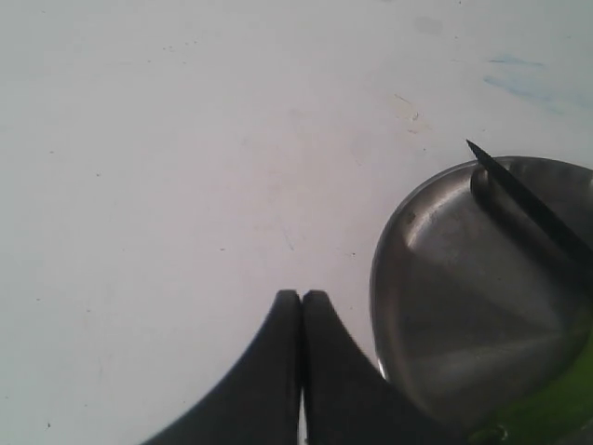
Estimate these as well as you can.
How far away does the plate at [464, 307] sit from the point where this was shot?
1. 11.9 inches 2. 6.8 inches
1. 11.9 inches
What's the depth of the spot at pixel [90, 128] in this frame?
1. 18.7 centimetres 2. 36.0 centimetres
2. 36.0 centimetres
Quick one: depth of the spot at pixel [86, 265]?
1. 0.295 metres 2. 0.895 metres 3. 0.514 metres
1. 0.295 metres
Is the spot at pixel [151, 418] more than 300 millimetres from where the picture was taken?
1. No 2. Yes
1. No
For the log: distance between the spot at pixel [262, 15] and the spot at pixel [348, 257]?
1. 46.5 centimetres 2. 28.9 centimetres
2. 28.9 centimetres
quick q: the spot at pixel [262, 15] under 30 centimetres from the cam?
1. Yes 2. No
2. No
